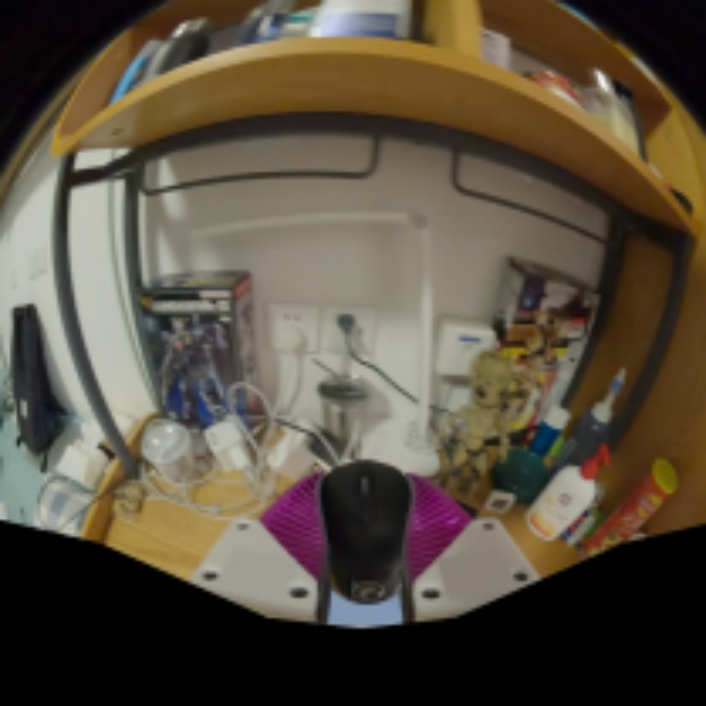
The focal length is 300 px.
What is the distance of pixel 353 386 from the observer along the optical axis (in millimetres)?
504

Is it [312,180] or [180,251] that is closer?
[312,180]

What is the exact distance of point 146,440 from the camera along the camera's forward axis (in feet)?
1.27

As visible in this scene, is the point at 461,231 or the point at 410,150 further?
the point at 461,231

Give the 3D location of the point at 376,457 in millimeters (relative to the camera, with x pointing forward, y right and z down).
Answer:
(501, 41, 185)

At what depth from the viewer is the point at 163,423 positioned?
1.345 feet

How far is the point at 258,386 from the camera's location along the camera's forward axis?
0.55 m

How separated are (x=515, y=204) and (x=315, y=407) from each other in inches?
19.52

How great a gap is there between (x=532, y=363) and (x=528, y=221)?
0.25 metres

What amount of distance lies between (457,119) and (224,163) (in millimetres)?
350

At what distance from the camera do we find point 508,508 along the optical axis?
41.7 centimetres

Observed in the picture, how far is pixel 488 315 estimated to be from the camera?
485 mm

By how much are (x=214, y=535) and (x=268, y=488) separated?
0.13 meters

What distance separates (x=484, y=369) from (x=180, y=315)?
0.47m

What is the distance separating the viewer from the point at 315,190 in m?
0.39

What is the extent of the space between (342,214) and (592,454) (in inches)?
23.13

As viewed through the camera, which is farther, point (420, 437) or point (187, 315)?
point (420, 437)

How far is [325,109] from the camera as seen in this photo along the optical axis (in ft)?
0.72

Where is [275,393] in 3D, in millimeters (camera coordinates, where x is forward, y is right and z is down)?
(570, -154, 79)

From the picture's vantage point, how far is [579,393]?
0.51 meters

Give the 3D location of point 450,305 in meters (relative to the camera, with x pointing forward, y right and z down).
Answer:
(0.479, 0.166, -0.081)
